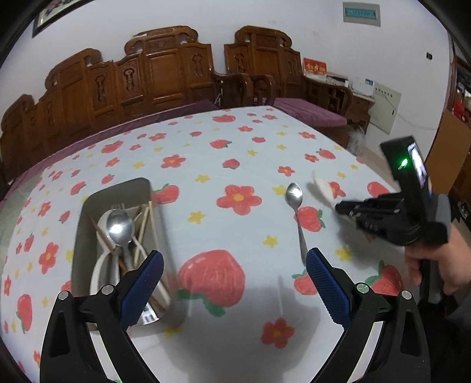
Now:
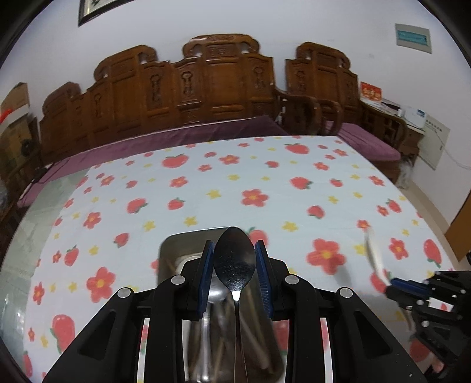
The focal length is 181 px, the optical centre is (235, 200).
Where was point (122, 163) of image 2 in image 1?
[69, 158]
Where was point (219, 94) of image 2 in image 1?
[160, 85]
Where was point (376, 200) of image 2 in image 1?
[304, 150]
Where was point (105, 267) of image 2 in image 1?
[52, 242]
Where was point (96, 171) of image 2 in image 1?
[49, 171]
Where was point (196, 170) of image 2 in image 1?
[128, 150]
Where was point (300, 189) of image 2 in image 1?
[219, 148]
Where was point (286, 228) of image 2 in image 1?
[198, 180]
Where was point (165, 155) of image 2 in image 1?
[104, 145]
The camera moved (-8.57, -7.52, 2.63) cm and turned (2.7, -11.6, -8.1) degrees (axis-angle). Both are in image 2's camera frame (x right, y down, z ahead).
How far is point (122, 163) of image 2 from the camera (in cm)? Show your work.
Match in image 1: (69, 158)
Lens distortion: too large to triangulate
Depth ≈ 53.4 cm
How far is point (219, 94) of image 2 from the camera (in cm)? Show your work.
Match in image 1: (160, 85)
Lens distortion: too large to triangulate
Depth ≈ 105.4 cm
